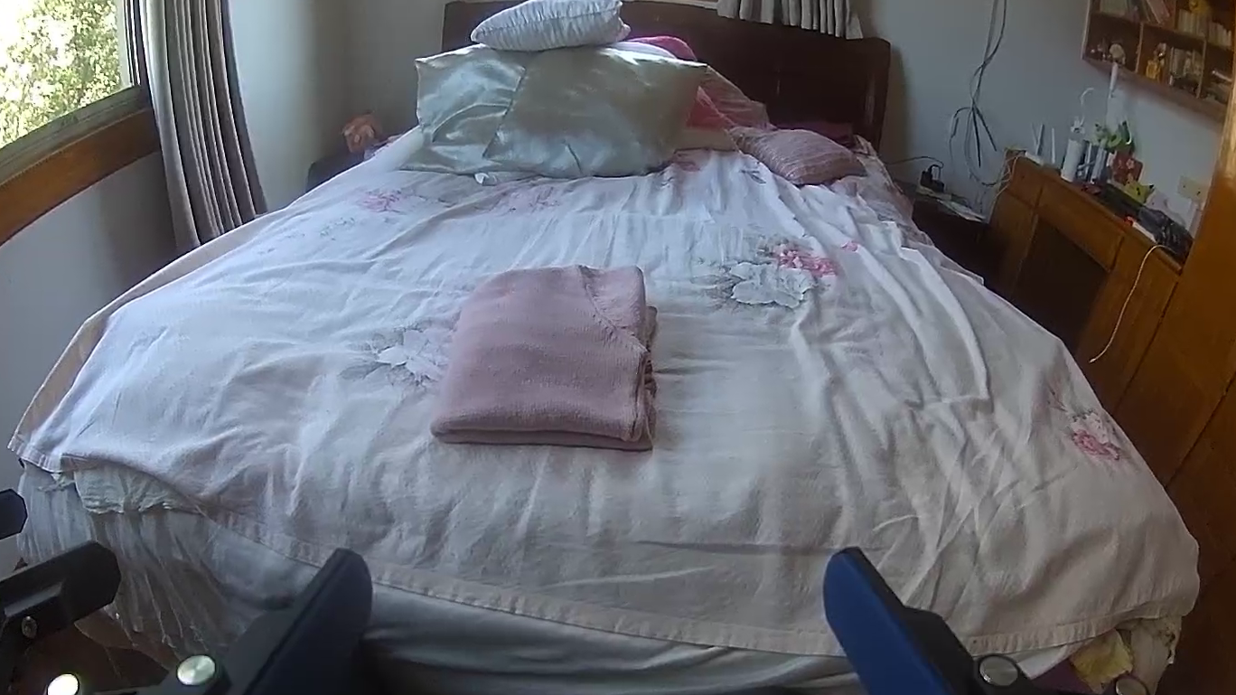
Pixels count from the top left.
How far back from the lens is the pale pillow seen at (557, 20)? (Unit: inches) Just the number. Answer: 44.2
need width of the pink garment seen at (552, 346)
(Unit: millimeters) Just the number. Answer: 213
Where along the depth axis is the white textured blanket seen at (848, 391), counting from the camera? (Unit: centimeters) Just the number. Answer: 60.0
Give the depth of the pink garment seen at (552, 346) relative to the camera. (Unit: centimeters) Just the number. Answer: 57.9
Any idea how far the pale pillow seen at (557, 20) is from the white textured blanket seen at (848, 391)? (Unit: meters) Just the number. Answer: 1.128
